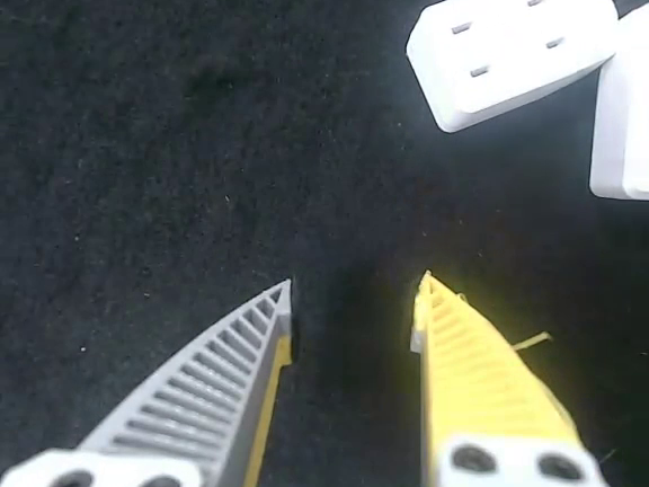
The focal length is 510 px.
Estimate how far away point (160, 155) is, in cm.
14.5
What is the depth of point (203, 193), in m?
0.144
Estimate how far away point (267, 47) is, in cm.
14.8
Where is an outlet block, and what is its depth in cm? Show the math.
Pixel: (513, 43)
Opposite edges: (417, 79), (611, 1)
Size in the image = √((611 - 417)² + (79 - 1)²) = 209 px
Physical size ≈ 5.2 cm
Depth = focal length · physical size / size in the image = 510 · 5.2 / 209 = 12.7 cm
